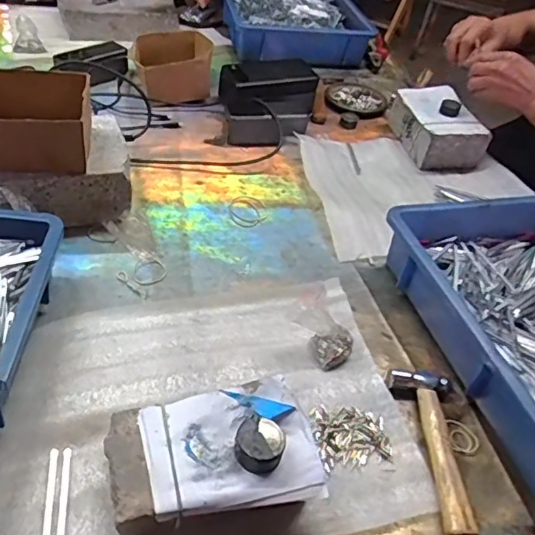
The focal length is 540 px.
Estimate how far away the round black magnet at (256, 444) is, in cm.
43.1
